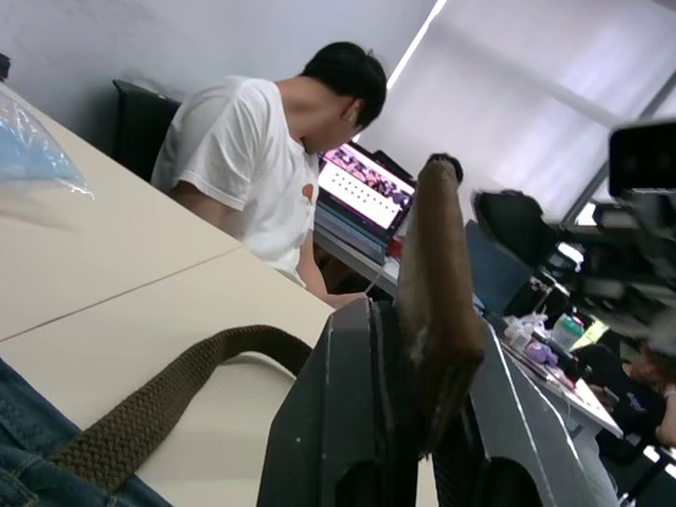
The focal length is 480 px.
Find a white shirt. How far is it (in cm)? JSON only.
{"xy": [230, 145], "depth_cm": 87.7}
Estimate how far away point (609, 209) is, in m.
0.250
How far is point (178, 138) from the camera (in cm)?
87.6
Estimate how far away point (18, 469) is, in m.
0.177
